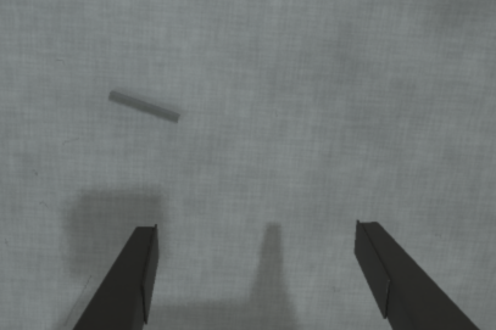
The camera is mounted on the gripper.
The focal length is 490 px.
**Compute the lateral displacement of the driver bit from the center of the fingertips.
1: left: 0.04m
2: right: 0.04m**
1

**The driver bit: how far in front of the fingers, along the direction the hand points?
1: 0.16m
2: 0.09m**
2

